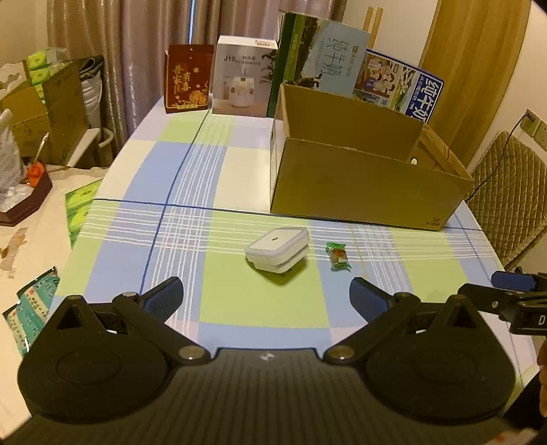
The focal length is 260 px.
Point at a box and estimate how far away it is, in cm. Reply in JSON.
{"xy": [359, 184], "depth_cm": 33.9}
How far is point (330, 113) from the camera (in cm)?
47.4
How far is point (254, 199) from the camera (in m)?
0.402
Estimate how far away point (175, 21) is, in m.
1.041
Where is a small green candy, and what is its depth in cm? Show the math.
Location: (337, 255)
Opposite edges: (334, 242), (340, 269)
Size in pixels = √((340 - 334)² + (269 - 242)²) = 28 px
True size ≈ 3.9 cm
Depth = focal length · true size / size in pixels = 260 · 3.9 / 28 = 36.2 cm
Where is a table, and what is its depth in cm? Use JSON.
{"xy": [113, 192], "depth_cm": 36.2}
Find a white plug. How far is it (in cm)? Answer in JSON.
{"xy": [277, 250], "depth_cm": 27.3}
